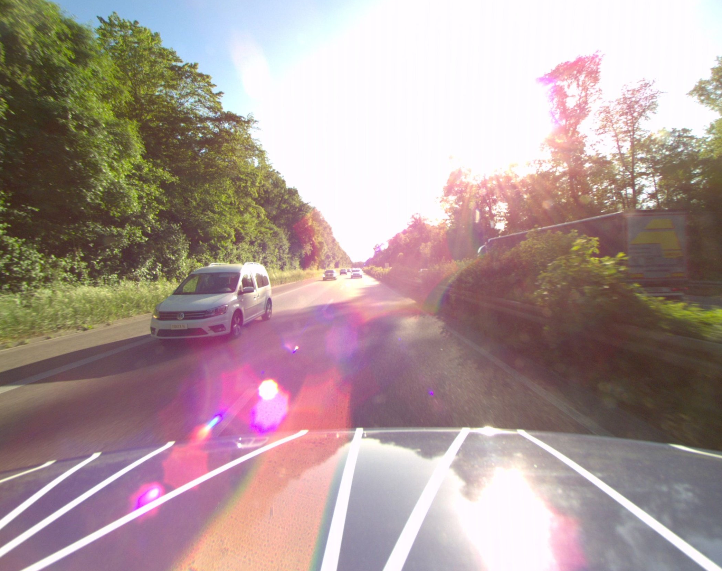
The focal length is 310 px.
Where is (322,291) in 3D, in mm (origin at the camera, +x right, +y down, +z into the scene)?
(-2909, 384, 23209)

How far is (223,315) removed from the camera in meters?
7.03

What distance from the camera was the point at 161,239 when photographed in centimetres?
1847

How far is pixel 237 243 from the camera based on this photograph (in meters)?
31.9

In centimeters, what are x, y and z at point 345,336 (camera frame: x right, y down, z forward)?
(-39, 124, 780)

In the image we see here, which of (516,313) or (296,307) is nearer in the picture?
(516,313)

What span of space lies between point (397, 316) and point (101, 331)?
9332 millimetres

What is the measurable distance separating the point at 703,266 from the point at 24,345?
20.6 meters

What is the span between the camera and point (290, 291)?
2415 cm

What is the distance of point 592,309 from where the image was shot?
437 cm

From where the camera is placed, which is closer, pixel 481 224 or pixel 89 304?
pixel 89 304

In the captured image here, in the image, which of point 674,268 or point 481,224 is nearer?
point 674,268

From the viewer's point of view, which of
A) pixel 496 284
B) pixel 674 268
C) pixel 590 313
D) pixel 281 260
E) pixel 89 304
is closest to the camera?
pixel 590 313

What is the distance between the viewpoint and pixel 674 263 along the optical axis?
11.1 meters

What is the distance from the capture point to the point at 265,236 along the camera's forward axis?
137ft

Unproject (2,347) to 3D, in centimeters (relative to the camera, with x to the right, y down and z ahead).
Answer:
(-821, 139, 721)

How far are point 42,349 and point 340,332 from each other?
23.2 feet

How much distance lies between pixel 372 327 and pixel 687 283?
37.7 ft

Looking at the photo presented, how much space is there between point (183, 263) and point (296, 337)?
17.5m

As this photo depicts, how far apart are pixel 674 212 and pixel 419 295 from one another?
33.4 ft

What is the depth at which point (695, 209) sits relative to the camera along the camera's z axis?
1107 cm

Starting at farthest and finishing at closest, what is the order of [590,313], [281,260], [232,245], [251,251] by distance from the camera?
[281,260] > [251,251] > [232,245] > [590,313]

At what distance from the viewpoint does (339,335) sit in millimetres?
7985
